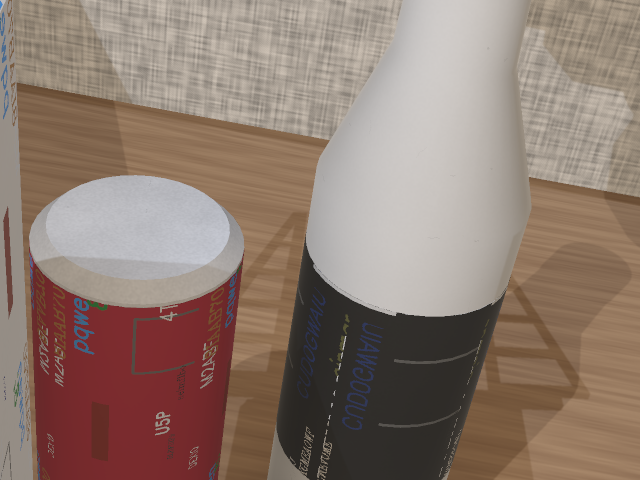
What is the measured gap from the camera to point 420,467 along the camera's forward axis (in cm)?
30.1

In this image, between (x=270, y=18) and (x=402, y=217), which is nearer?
(x=402, y=217)

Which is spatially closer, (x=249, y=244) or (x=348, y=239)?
(x=348, y=239)

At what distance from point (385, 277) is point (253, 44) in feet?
1.255

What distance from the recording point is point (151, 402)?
0.247 metres

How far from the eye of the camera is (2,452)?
164mm

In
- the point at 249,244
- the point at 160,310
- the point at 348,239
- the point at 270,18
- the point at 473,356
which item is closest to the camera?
the point at 160,310

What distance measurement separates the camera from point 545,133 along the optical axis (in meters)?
0.622

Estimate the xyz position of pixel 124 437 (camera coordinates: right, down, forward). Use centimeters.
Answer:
(-5.0, 5.0, 25.3)

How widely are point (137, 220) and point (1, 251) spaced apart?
9.8cm

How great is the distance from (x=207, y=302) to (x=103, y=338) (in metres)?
0.026

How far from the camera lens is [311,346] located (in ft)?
0.940

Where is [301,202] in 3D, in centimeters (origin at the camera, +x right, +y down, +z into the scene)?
(-1.0, -1.9, 51.1)

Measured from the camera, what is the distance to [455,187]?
24.6cm

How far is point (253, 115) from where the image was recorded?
25.22 inches

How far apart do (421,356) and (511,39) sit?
0.089 metres

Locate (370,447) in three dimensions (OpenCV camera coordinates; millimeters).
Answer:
(15, 61, 292)

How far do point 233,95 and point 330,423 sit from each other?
1.234ft

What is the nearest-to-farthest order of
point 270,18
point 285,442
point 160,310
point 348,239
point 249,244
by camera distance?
point 160,310 → point 348,239 → point 285,442 → point 249,244 → point 270,18

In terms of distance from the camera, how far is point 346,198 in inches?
10.08

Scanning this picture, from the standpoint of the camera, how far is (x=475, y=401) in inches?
16.05

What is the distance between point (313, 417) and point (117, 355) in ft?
0.262
